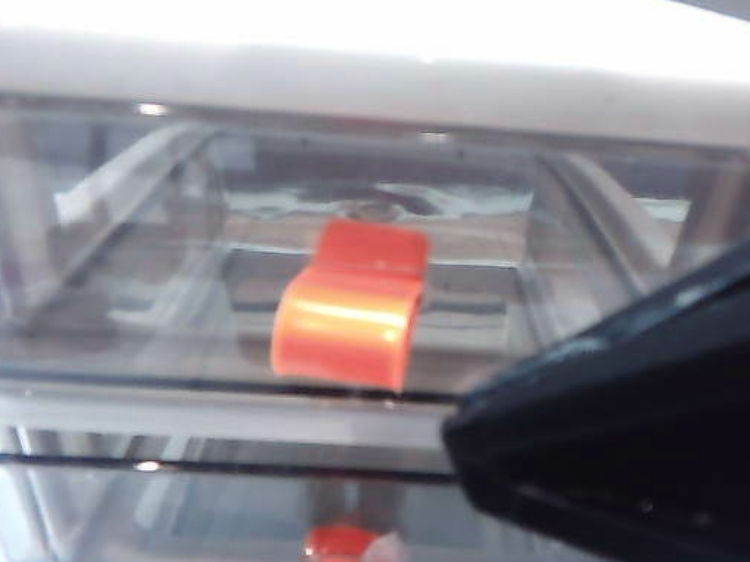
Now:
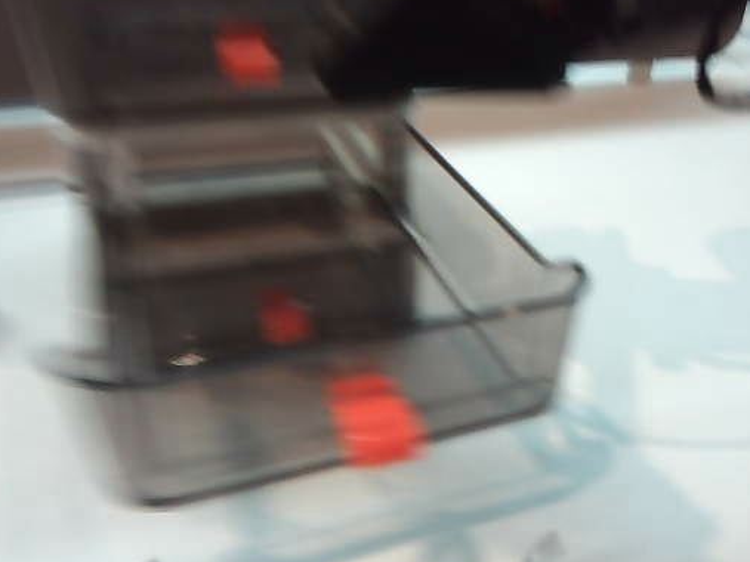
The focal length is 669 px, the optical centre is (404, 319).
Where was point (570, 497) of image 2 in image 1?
out of view
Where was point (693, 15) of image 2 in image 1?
moved
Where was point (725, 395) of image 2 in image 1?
out of view
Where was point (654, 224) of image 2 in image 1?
out of view
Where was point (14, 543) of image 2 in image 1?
out of view
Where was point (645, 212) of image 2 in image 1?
out of view
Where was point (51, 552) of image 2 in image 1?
out of view
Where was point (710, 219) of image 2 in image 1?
out of view
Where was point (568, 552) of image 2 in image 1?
out of view
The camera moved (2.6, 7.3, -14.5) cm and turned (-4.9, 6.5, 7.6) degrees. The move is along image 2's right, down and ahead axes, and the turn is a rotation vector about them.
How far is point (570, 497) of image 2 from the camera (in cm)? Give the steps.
In image 1: out of view, so can't triangulate
Depth ≈ 25.2 cm
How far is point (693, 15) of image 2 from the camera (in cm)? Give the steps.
In image 1: it moved, so can't triangulate
Depth ≈ 17.7 cm
